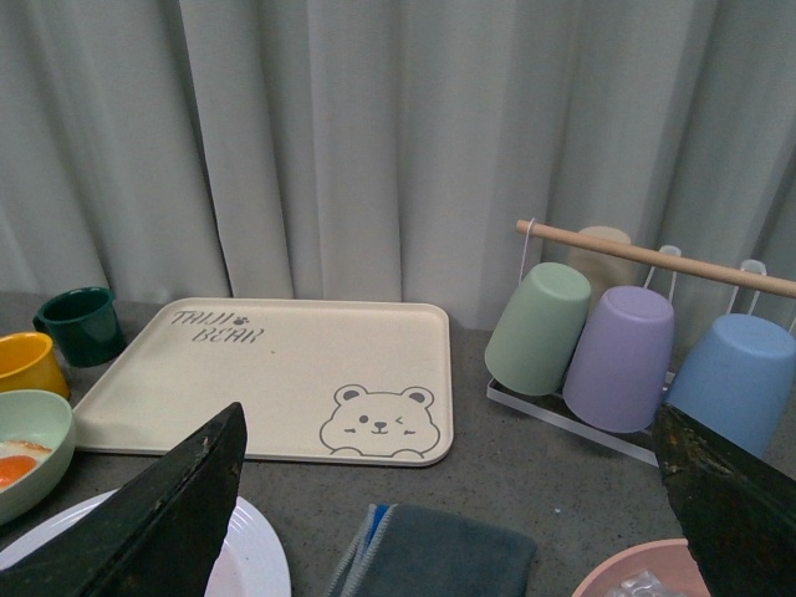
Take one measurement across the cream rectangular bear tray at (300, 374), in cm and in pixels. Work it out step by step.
Actual size ≈ 38.2 cm
Edges: (105, 374), (451, 386)
Size in pixels = sqrt((451 - 105)^2 + (386 - 374)^2) = 346 px
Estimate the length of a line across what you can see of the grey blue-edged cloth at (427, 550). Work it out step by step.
Actual size ≈ 13.7 cm
Edges: (347, 550), (535, 550)
Size in pixels = 535 - 347 = 188 px
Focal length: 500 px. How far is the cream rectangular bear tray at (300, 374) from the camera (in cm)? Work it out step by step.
Distance = focal length * actual size / size in pixels = 500 * 38.2 / 346 = 55.2 cm
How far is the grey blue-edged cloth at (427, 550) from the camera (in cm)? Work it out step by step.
Distance = focal length * actual size / size in pixels = 500 * 13.7 / 188 = 36.4 cm
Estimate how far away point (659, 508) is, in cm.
40.5
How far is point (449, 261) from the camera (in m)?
0.608
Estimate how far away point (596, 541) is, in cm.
37.9
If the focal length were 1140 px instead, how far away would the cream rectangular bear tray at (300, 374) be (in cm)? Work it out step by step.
Distance = focal length * actual size / size in pixels = 1140 * 38.2 / 346 = 125.9 cm
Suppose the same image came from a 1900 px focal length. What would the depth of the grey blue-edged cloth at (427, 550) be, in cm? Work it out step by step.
Distance = focal length * actual size / size in pixels = 1900 * 13.7 / 188 = 138.5 cm
